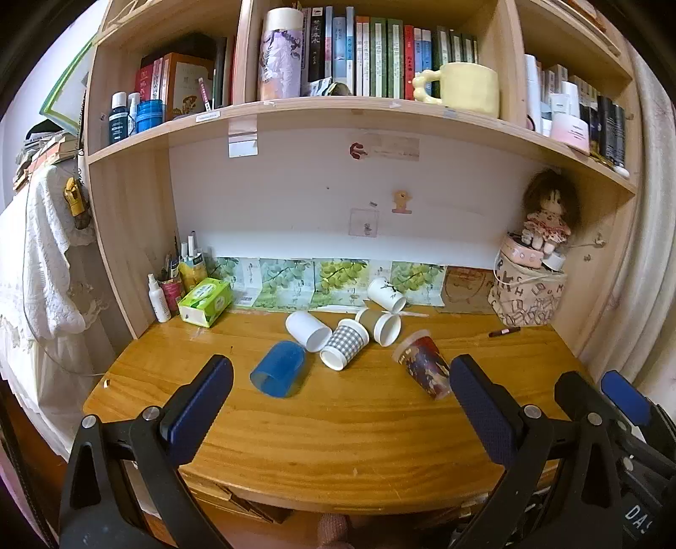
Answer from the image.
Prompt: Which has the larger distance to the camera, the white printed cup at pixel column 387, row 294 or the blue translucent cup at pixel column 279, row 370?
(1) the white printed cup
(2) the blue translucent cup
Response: 1

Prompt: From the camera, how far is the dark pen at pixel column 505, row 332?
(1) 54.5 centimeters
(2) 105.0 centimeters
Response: 1

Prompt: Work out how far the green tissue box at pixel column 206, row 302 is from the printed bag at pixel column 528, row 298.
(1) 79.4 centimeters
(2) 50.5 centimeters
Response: 1

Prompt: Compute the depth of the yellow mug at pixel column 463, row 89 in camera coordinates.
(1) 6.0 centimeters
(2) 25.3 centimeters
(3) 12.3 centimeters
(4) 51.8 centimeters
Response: 2

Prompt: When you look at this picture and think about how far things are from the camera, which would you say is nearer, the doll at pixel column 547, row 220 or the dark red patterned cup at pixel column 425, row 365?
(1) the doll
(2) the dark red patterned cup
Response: 2

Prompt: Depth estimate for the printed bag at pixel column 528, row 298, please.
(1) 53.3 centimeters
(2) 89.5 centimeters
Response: 1

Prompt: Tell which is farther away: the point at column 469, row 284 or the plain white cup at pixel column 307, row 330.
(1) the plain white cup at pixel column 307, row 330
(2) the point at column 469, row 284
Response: 2

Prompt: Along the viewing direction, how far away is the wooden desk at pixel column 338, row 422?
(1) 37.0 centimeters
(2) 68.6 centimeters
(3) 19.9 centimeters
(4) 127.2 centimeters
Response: 1

